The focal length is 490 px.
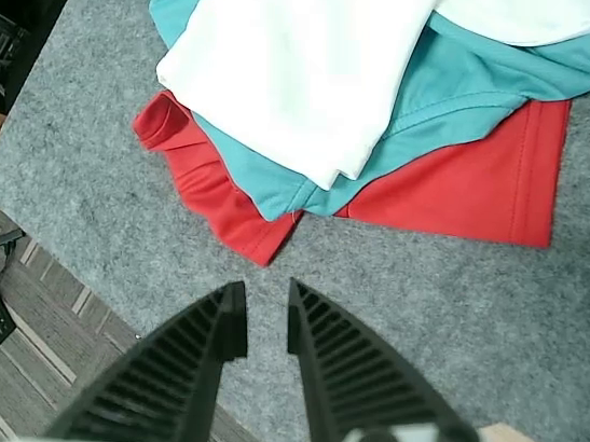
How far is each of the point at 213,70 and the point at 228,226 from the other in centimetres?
9.7

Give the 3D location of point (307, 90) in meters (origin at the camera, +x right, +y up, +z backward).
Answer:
(0.007, 0.074, -0.272)

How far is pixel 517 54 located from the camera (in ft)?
0.819

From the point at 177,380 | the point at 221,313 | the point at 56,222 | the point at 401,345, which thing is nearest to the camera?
the point at 177,380

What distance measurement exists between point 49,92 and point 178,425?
1.279ft

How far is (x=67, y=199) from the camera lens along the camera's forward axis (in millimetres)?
374

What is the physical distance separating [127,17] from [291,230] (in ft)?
0.724

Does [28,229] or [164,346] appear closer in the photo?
[164,346]

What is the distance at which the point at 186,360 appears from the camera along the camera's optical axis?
0.099 m

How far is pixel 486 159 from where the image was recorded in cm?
26.8

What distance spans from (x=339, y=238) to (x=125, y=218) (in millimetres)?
162

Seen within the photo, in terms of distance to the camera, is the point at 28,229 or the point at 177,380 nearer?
the point at 177,380

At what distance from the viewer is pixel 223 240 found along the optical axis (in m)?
0.313

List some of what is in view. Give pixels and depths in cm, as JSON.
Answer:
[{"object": "red shirt", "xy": [458, 184], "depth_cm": 27.2}]

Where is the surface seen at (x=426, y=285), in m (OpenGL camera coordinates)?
(0.073, -0.036, -0.274)

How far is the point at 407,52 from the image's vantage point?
263mm

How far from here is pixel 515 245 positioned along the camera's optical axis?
0.855 ft

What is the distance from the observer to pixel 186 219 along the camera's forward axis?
33.5 cm
